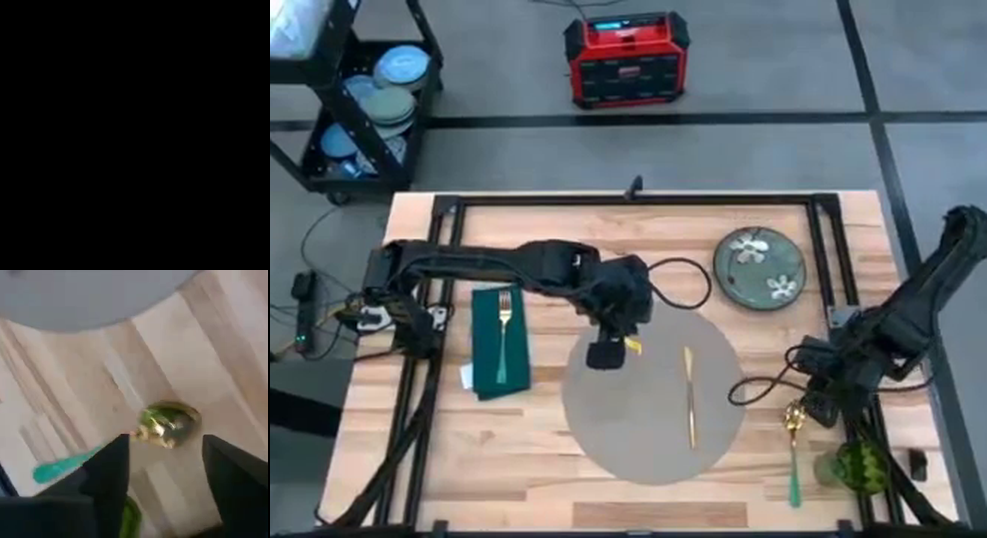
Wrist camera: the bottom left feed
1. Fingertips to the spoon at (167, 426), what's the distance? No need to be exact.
My estimate: 10 cm.
